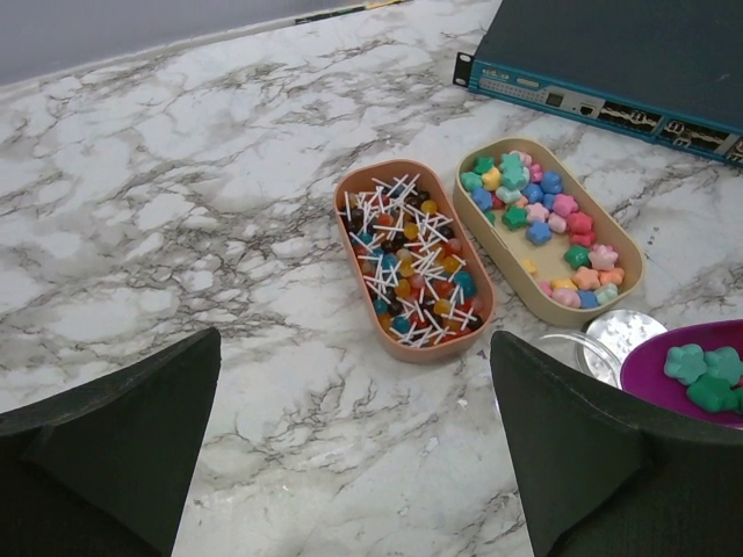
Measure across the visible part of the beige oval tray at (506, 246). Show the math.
Real span: about 11.1 cm
Opposite edges: (500, 268), (585, 191)
Span in pixels = sqrt((585 - 500)^2 + (268 - 191)^2) = 115 px
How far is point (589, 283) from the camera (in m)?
0.401
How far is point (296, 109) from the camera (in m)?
0.530
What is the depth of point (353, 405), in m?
0.376
